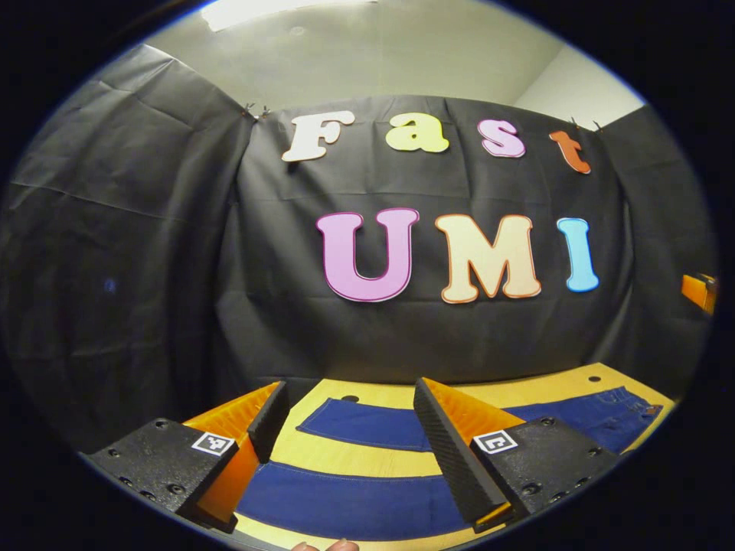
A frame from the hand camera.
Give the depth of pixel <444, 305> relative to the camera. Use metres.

about 0.698 m

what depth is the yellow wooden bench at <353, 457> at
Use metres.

about 0.332 m

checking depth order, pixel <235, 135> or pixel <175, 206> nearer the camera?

pixel <175, 206>

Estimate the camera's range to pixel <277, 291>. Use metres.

about 0.779 m

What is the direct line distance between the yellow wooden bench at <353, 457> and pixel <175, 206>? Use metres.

about 0.898 m

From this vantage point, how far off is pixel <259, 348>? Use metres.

about 0.797 m

